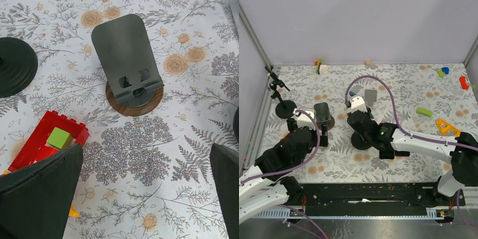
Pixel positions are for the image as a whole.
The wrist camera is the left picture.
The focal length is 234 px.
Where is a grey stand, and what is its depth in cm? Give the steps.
Location: (127, 60)
Edges: (105, 74), (154, 58)
Size in the image = √((154 − 105)² + (74 − 58)²) = 52 px
Actual size ≈ 6.7 cm
Distance = focal length × actual size ÷ size in the image = 234 × 6.7 ÷ 52 = 30.1 cm
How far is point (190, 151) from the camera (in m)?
0.348
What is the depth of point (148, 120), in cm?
36.6
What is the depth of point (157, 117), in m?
0.367
